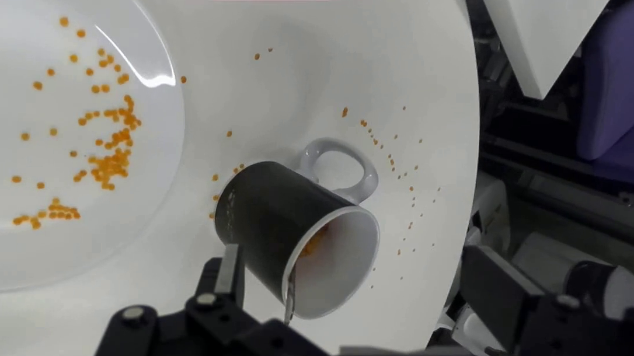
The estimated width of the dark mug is 4.5 inches.
